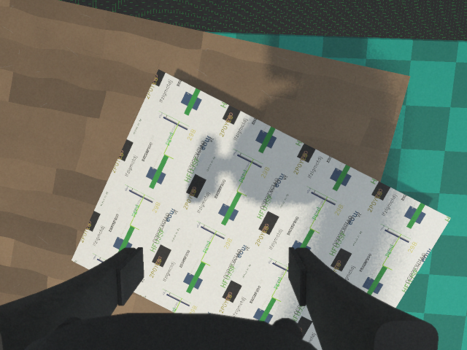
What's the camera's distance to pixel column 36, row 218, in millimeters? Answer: approx. 210 millimeters
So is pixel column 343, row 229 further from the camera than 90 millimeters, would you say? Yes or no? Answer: yes
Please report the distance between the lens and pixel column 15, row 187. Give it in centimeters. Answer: approx. 20.9 centimeters
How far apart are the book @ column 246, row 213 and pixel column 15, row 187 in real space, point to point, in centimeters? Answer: approx. 20.1 centimeters
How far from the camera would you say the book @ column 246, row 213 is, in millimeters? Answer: approx. 173 millimeters
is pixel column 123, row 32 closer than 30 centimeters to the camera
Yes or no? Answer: yes
